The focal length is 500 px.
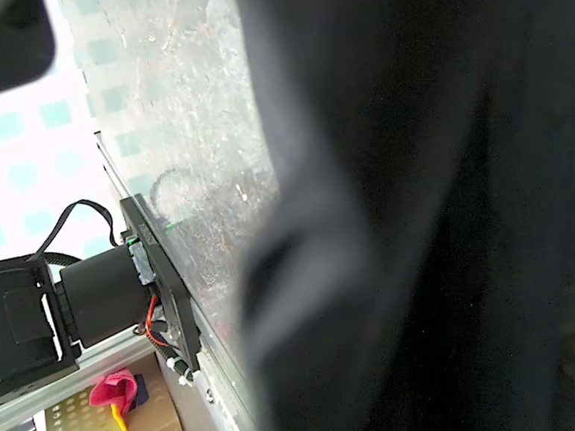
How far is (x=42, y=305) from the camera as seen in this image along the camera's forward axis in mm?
420

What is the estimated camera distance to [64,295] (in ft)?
1.416

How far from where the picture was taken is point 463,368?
89 millimetres

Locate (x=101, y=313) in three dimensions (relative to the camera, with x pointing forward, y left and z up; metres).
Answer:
(0.439, 0.129, -0.062)

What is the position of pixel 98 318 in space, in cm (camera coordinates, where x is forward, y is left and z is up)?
(43.9, 13.1, -6.5)

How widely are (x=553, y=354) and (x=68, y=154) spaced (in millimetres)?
732

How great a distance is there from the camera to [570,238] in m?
0.058

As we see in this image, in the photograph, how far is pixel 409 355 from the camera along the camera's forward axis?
0.095 meters

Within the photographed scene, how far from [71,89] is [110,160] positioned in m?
0.128

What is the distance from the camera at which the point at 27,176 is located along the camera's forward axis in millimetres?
717

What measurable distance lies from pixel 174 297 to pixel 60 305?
0.282ft

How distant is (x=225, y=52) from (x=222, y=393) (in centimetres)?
27.4

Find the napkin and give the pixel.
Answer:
[396, 63]

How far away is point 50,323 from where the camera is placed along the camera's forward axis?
1.379ft

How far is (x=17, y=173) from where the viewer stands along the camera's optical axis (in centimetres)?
71.2
